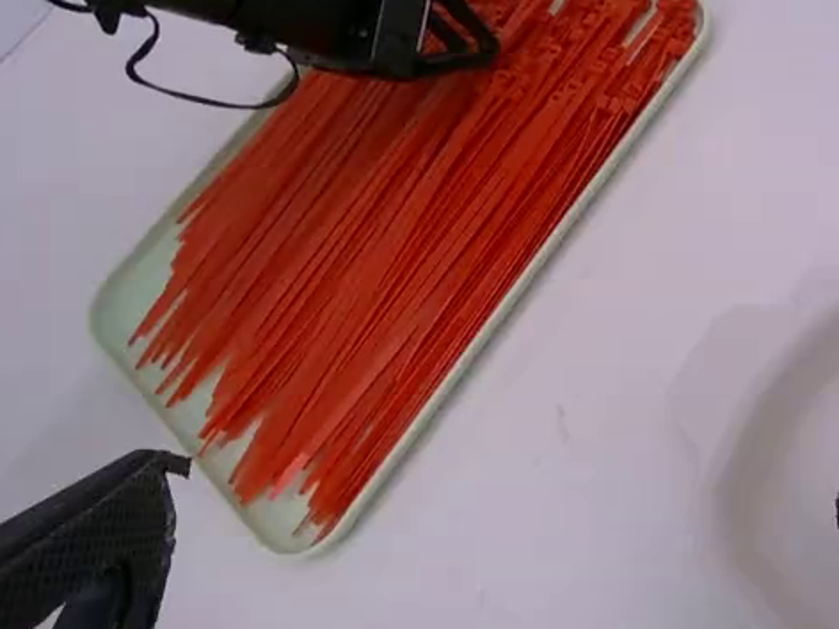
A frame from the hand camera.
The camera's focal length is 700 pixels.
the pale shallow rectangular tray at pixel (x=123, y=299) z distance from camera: 46.1 cm
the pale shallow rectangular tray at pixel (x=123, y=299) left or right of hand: left
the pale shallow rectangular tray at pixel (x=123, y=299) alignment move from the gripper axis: 25.7 cm left; 16.9 cm down
